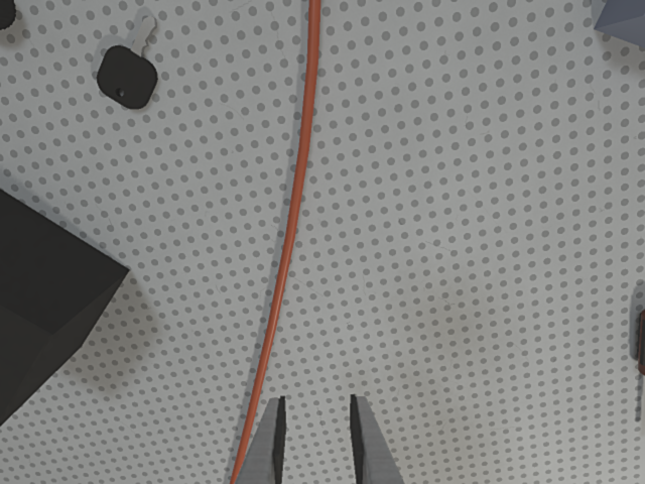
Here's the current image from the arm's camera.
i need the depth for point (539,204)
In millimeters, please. Roughly 216 mm from the viewpoint.
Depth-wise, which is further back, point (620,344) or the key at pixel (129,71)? Point (620,344) lies farther out.
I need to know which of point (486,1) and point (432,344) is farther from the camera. Point (432,344), it's more distant.
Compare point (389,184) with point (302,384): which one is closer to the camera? Should be point (389,184).
